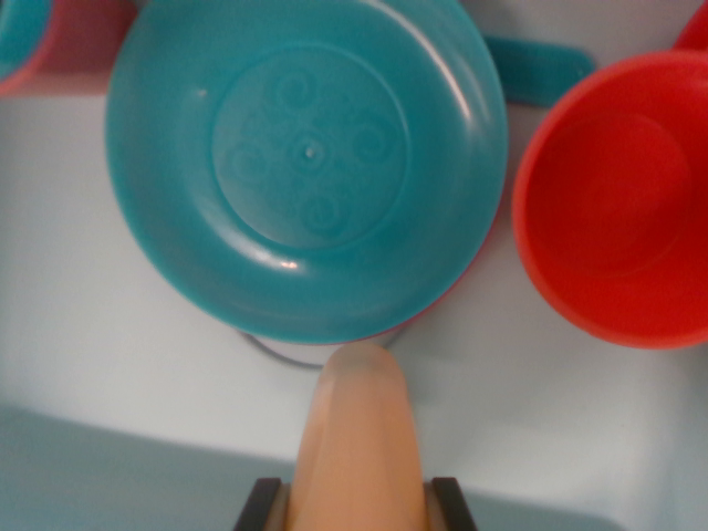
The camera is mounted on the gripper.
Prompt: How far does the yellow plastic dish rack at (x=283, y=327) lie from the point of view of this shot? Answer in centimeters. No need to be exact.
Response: Yellow plastic dish rack not visible.

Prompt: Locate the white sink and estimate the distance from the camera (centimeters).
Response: (x=100, y=332), 27 centimetres

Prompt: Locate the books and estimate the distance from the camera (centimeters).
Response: Can't see any books.

